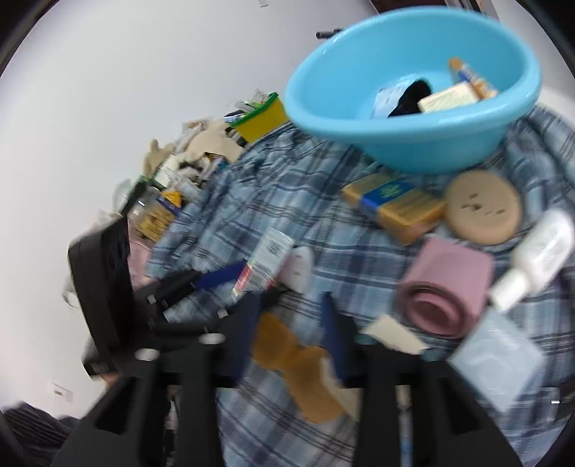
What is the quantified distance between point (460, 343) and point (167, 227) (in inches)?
19.56

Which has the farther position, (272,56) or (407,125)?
(272,56)

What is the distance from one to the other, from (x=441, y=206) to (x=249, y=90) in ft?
3.136

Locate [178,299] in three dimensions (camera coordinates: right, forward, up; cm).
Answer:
(-10.3, 19.0, -5.7)

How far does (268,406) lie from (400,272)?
16.7 cm

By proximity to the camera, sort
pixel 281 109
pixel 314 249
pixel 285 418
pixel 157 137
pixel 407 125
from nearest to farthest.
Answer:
pixel 407 125
pixel 285 418
pixel 314 249
pixel 281 109
pixel 157 137

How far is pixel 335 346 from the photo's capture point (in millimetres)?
79

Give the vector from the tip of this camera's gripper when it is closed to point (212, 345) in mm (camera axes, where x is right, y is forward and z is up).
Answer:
(-30, -53, -4)

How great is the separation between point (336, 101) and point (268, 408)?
0.368 metres

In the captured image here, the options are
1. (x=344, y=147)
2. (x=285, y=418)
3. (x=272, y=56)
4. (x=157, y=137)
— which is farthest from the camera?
(x=272, y=56)

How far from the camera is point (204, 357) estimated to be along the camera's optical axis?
0.067m

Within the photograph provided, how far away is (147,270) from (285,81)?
3.533ft

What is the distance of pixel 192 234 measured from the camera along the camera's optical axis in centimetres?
39.7

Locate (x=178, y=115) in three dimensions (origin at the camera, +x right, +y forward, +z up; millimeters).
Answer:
(-384, 627, 450)

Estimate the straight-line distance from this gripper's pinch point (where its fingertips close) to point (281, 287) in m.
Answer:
0.094

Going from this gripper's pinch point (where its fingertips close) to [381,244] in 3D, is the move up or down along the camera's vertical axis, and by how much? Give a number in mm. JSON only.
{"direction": "up", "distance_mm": 33}

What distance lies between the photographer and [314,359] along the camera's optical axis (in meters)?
0.149

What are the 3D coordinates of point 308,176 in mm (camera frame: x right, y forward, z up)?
(30, 289, 86)

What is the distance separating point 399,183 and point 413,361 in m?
0.167

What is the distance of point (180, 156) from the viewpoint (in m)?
0.541

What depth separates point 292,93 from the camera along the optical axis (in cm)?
21.5

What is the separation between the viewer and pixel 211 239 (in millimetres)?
320

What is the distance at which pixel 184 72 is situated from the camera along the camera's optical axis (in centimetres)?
58.8

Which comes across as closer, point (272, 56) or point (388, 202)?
point (388, 202)

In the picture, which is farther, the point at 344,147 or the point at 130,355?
the point at 344,147

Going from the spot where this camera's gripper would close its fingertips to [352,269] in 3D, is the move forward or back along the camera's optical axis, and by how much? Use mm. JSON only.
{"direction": "forward", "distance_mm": 66}

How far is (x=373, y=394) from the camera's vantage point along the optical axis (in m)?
0.050
